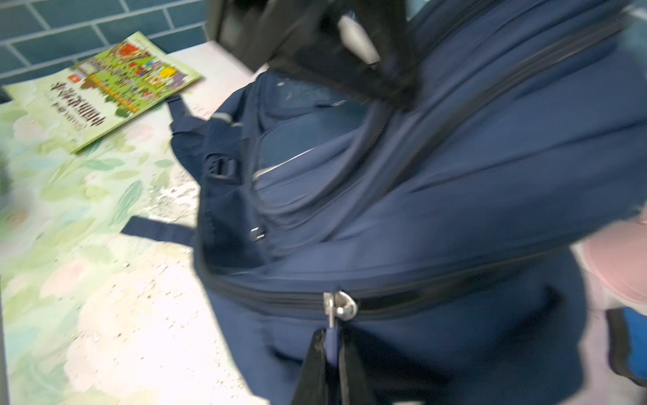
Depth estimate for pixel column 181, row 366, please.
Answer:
roughly 22.9 cm
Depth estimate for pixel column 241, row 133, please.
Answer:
roughly 24.7 cm
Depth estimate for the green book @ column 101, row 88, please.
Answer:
roughly 40.2 cm
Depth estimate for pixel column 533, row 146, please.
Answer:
roughly 8.4 cm
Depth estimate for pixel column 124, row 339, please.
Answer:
roughly 23.7 cm
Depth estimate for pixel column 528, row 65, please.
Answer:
roughly 9.0 cm
